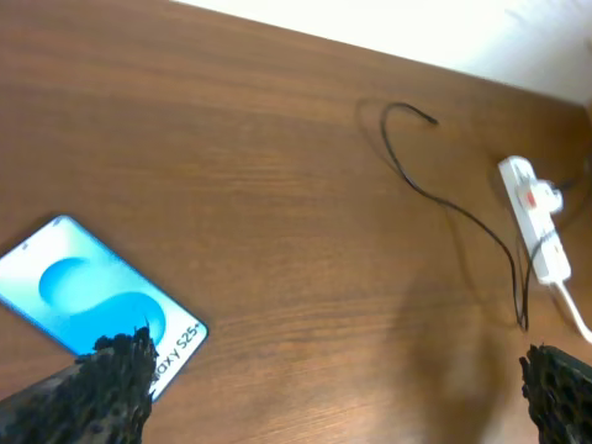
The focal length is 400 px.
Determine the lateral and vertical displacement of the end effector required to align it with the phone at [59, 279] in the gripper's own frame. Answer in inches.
left 8.9, down 4.1
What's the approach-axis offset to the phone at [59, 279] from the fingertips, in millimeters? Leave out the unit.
188
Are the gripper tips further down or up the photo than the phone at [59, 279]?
down
